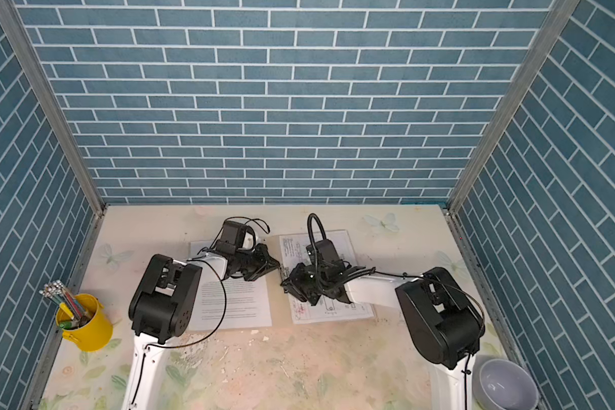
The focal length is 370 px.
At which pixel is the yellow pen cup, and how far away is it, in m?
(91, 328), 0.842 m
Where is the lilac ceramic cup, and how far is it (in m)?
(502, 390), 0.857 m
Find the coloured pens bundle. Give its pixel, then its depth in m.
(55, 291), 0.827 m
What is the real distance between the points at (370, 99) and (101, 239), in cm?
89.0
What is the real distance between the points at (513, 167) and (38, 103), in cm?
125.4
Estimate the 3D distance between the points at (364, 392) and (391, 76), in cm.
77.6
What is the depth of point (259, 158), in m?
1.137
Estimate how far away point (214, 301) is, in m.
0.995
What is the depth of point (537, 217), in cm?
89.9
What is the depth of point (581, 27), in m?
0.790
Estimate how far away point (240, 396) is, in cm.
85.0
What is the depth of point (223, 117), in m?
1.037
